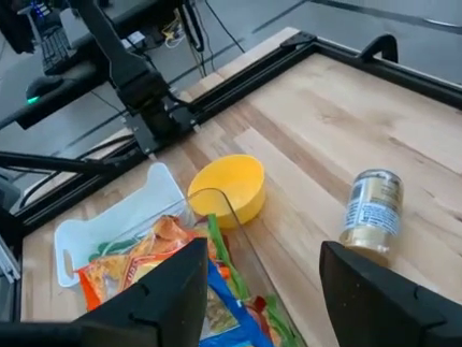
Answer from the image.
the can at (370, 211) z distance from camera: 37.5 centimeters.
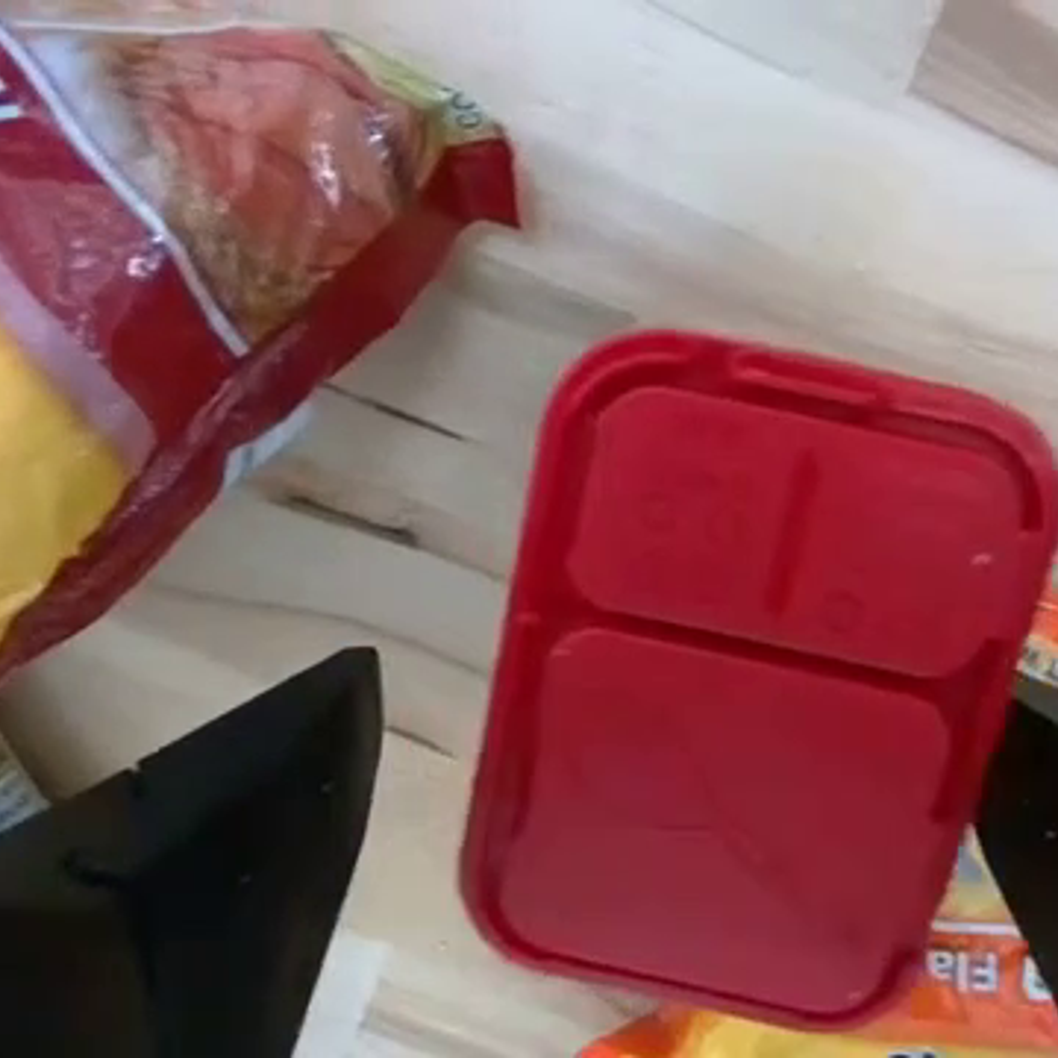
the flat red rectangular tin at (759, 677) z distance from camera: 8.7 centimeters.
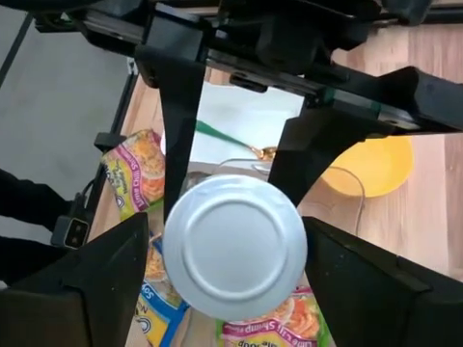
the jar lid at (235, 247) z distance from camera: 9.4 centimeters.
